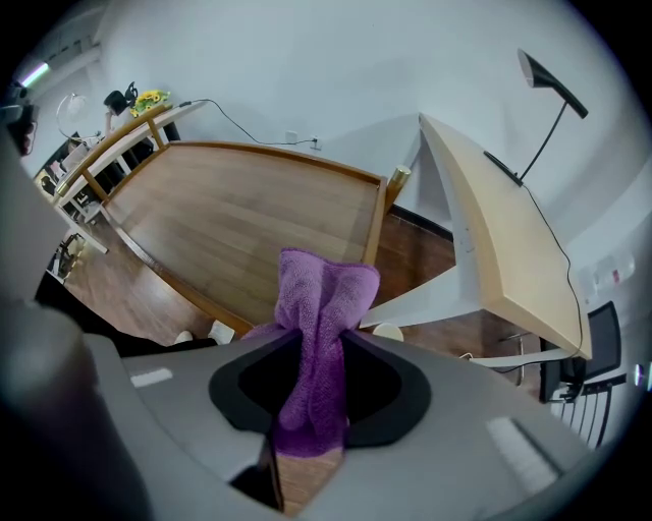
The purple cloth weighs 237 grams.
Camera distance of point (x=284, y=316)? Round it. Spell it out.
four inches
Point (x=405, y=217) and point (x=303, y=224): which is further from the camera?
point (x=405, y=217)
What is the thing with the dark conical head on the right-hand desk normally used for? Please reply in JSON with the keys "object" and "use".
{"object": "desk lamp", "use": "lighting up a work surface"}
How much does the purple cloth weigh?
237 grams
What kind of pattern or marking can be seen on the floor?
The floor has a brown wood-grain look.
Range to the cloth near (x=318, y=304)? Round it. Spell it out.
four inches
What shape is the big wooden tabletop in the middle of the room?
Rectangular
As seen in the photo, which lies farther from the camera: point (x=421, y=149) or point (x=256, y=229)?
point (x=421, y=149)
